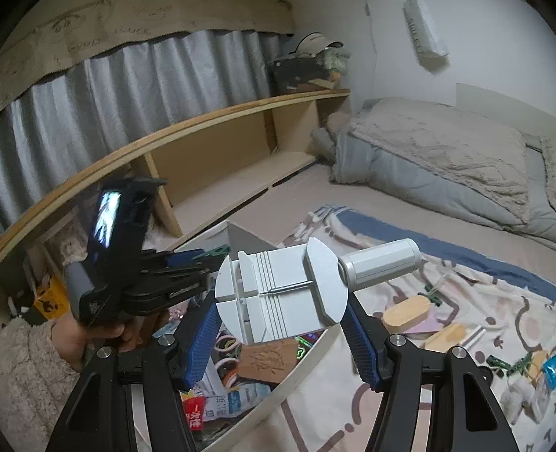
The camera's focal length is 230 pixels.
> depth from camera for the spot at (x=114, y=238)
Measure in inches.
5.1 inches
> In this photo, does the spot at (x=278, y=390) lie less than 4.6 inches from the point the shot was taken from?
no
> Depth-wise, the spot at (x=147, y=356) or the spot at (x=354, y=411): which comes first?
the spot at (x=147, y=356)
> Give me the depth of the spot at (x=105, y=326). Measure in inches.
4.8 inches
